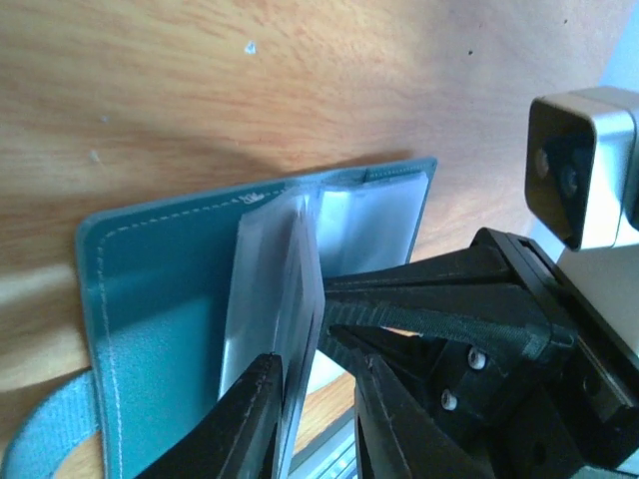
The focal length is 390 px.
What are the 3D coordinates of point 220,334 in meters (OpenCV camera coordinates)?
(-0.030, 0.030, 0.120)

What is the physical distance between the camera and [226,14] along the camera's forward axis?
0.279 ft

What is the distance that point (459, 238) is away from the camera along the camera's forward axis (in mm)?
309

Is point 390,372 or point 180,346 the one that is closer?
point 390,372

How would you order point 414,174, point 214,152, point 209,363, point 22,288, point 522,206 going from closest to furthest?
point 22,288
point 214,152
point 209,363
point 414,174
point 522,206

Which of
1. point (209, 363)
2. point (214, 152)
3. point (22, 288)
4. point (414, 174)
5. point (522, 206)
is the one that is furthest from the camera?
point (522, 206)

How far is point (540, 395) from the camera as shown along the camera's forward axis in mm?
118

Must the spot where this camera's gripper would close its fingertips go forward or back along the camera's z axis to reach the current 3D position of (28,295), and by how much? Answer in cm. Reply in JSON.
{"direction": "back", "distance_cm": 1.8}

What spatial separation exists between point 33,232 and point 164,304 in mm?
35

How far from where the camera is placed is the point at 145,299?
0.310 feet

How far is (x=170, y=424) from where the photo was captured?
120 millimetres

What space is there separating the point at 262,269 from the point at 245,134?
0.039 metres

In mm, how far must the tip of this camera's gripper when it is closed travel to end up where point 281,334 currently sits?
29

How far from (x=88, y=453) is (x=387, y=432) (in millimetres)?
89

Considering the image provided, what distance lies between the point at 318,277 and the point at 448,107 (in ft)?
0.456

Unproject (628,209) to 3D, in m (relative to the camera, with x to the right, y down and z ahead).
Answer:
(0.083, -0.007, 0.103)

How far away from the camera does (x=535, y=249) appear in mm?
164

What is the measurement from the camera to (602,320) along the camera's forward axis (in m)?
0.125

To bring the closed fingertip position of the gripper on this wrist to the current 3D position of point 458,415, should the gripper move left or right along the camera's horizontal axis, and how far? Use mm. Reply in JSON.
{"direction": "right", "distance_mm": 49}

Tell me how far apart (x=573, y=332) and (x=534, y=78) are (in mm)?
247

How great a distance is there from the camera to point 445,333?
4.80 inches

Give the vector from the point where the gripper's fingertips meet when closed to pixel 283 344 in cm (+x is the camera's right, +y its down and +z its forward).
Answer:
(-1.0, -0.2, 1.9)

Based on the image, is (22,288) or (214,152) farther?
(214,152)

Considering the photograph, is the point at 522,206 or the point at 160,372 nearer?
the point at 160,372

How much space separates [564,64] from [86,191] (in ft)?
1.339

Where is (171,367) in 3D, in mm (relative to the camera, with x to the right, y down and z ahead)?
(-41, 37, 110)

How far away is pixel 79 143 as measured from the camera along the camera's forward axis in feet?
0.240
